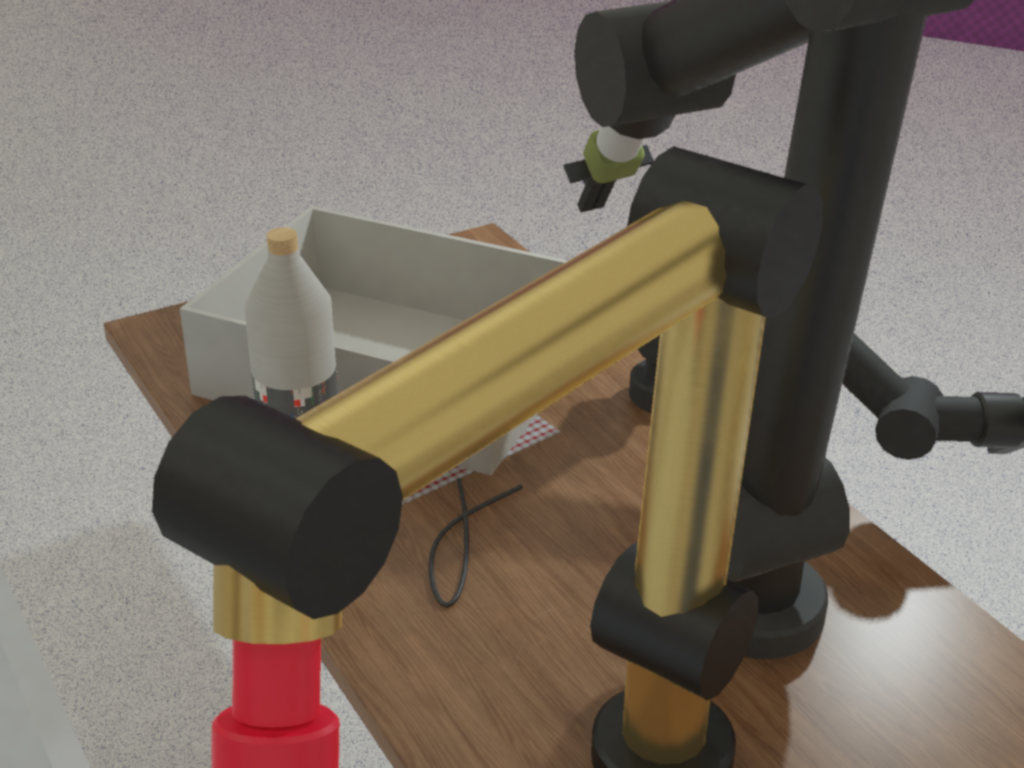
For this image, determine the depth of point [480, 299].

about 1.86 meters

From where this photo was taken, how far away is point [358, 285]?

about 1.93 meters

How far does the camera sit from point [87, 128]?

about 4.09 meters

which is nearer, point [105, 388] or point [599, 661]

point [599, 661]

depth from camera for point [418, 198]

about 3.73 meters

Checking: how far is point [98, 229] from my camera right now?

about 3.57 meters

